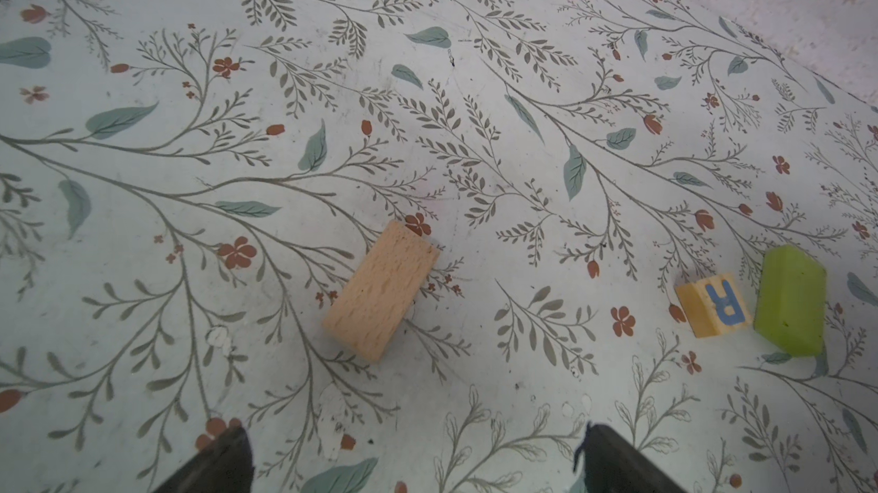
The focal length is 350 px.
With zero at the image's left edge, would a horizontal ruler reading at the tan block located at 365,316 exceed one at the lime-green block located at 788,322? no
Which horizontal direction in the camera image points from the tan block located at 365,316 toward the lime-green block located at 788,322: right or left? right
